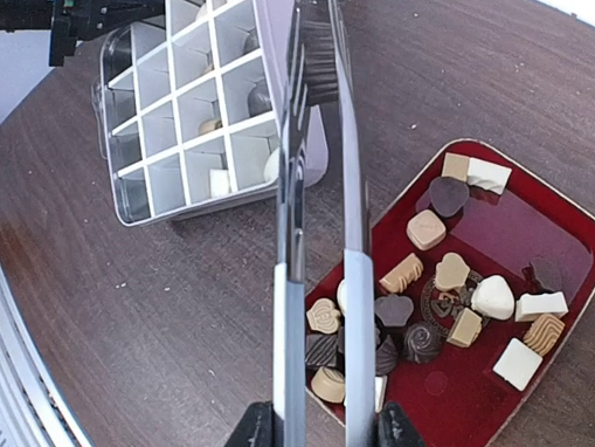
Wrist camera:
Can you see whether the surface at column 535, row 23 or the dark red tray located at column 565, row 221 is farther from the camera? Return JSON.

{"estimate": "surface at column 535, row 23"}

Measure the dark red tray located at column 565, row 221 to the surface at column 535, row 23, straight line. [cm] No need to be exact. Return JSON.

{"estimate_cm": 27}

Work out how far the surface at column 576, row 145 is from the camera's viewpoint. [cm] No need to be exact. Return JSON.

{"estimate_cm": 30}

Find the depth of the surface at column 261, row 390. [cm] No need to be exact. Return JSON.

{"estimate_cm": 28}

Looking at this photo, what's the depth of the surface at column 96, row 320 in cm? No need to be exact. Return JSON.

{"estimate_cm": 34}

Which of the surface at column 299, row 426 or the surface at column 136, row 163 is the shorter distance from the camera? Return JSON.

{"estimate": "surface at column 299, row 426"}

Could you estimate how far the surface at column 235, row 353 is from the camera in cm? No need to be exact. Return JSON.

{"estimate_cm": 30}

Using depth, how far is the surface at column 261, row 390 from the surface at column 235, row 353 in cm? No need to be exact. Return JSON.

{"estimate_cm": 4}

